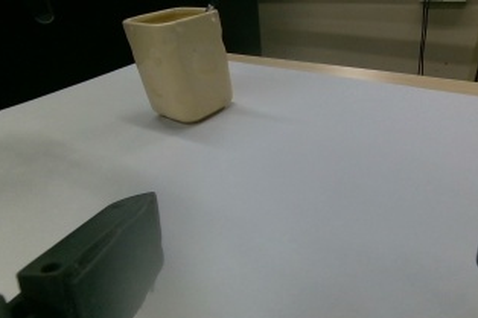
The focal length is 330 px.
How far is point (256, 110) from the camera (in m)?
0.392
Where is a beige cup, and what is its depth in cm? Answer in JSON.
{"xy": [174, 35], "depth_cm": 31.9}
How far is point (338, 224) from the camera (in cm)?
22.8
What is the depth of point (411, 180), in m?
0.260
